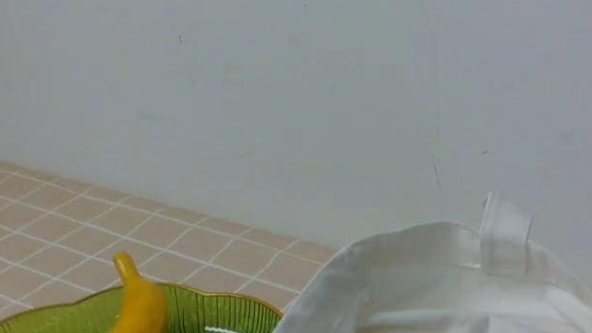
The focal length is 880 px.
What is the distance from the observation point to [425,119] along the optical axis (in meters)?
0.633

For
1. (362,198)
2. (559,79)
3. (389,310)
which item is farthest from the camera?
(362,198)

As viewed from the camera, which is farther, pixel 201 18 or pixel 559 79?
pixel 201 18

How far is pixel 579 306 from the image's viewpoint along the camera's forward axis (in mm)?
453

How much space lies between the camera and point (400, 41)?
616 millimetres

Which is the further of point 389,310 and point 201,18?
point 201,18

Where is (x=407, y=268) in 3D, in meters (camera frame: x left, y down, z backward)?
(-0.061, 0.055, -0.475)

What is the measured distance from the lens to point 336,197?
0.704 m

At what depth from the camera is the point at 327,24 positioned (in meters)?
0.641

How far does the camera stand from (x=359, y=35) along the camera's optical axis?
63.1cm

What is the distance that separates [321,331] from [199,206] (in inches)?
14.87

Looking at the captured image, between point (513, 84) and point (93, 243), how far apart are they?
360 mm

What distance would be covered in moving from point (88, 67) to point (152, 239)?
0.546ft

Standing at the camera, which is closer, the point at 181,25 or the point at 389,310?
the point at 389,310

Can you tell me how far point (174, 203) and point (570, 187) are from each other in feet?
1.177

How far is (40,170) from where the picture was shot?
2.812 feet

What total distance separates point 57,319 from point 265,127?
0.804 feet

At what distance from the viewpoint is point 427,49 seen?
23.97 inches

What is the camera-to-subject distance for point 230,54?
2.287 ft

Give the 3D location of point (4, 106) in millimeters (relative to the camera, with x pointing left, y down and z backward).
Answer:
(283, -58, -870)

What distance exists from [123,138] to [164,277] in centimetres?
17.3

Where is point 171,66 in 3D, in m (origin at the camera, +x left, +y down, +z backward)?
(0.102, -0.082, -0.735)

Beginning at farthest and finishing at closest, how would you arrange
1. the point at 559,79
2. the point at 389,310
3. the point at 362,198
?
the point at 362,198 > the point at 559,79 > the point at 389,310
